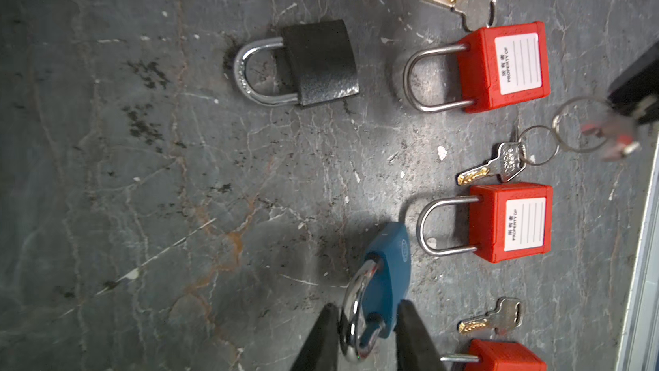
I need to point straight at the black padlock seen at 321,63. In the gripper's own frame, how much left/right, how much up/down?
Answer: The alignment correction needed for the black padlock seen at 321,63 in gripper coordinates is 1.8 cm left and 7.4 cm up.
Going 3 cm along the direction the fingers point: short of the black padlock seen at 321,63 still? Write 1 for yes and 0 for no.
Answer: 1
